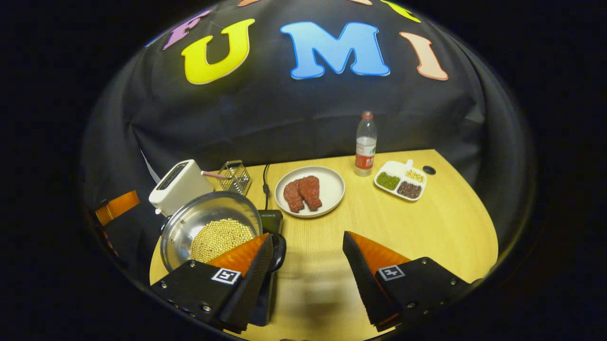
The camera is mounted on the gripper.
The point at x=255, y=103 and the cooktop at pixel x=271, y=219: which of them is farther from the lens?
The point at x=255, y=103.

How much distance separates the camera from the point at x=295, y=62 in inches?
14.4 inches.

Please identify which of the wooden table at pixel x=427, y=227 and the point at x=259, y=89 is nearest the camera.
The wooden table at pixel x=427, y=227.

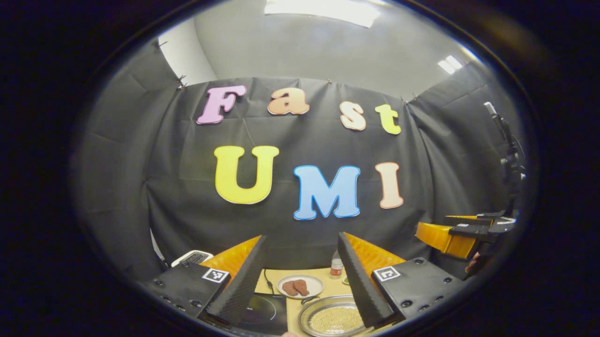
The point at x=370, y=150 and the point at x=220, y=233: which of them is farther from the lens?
The point at x=370, y=150.

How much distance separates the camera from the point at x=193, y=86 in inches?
30.3 inches.

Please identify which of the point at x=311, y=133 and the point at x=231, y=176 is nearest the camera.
The point at x=231, y=176.

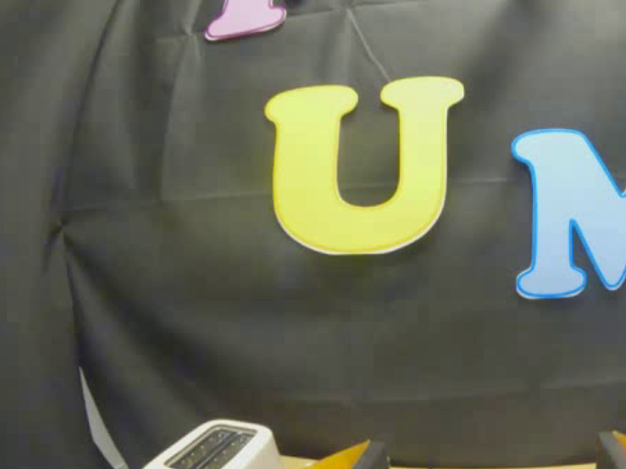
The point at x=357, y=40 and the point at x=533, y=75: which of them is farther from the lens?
The point at x=357, y=40.

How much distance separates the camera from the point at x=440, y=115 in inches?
27.1 inches.

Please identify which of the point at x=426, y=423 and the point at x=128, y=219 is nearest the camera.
The point at x=426, y=423.

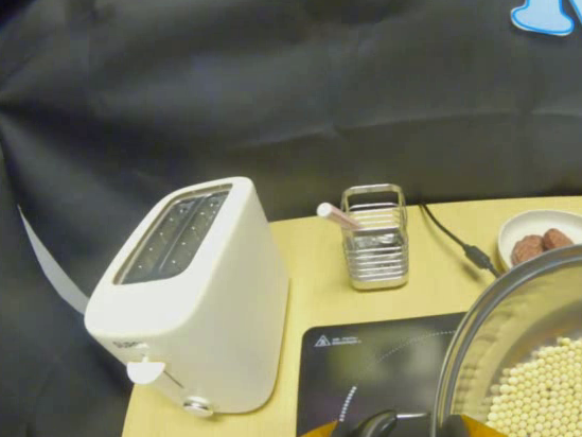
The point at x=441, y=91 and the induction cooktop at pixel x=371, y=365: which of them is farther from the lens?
The point at x=441, y=91.

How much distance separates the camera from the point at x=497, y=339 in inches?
6.6 inches.

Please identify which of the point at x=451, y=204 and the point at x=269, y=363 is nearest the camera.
The point at x=269, y=363.

